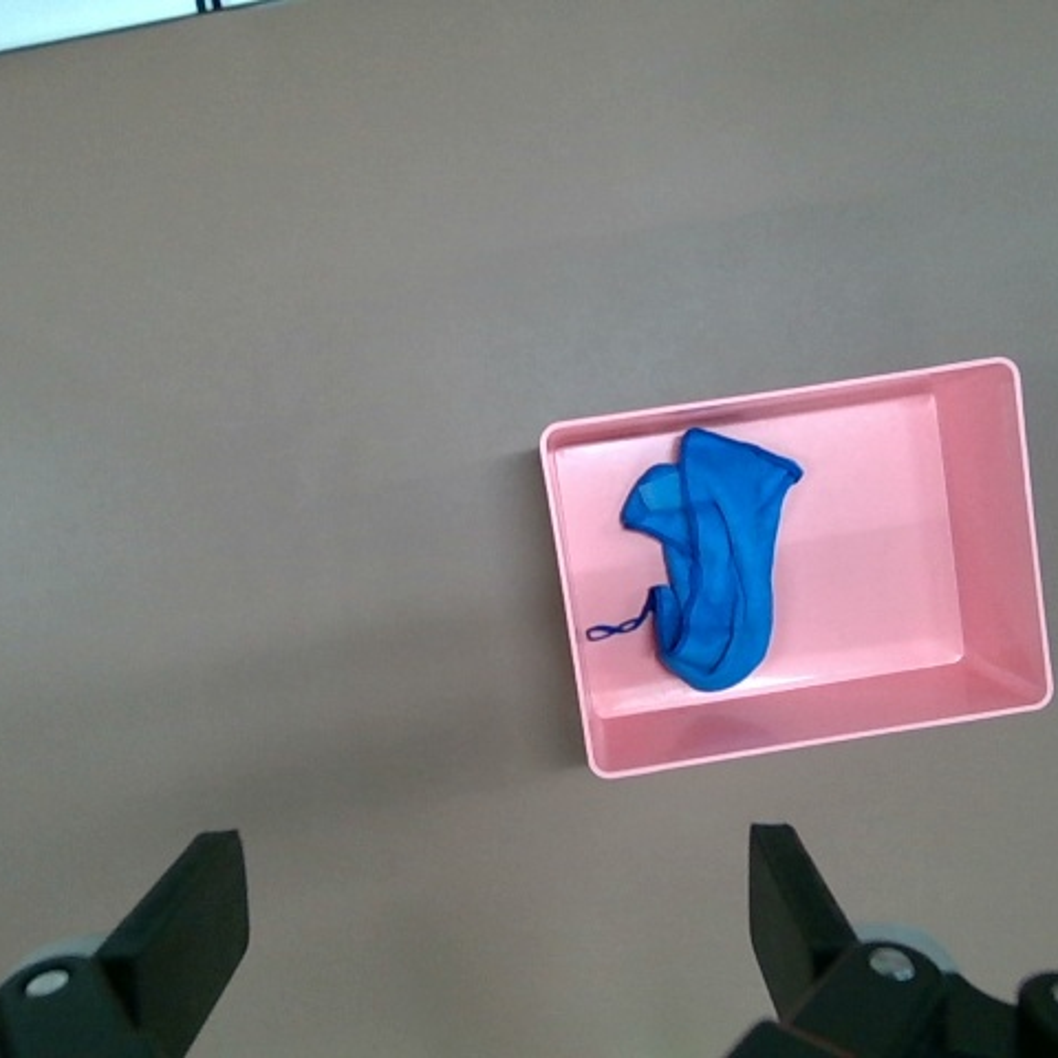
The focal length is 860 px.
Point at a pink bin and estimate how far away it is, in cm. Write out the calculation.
Pixel: (909, 600)
Edge pixels: (565, 603), (1034, 534)
Size in pixels = sqrt((1034 - 565)^2 + (603 - 534)^2) = 474 px
True size: about 33.5 cm
Distance = focal length * true size / size in pixels = 860 * 33.5 / 474 = 60.8 cm
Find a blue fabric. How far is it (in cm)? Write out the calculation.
Pixel: (713, 505)
Edge pixels: (677, 674), (722, 438)
Size in pixels = sqrt((722 - 677)^2 + (674 - 438)^2) = 240 px
True size: about 17.8 cm
Distance = focal length * true size / size in pixels = 860 * 17.8 / 240 = 63.8 cm
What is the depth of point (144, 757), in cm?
66.7
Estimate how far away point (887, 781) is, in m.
0.680
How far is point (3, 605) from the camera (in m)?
0.656
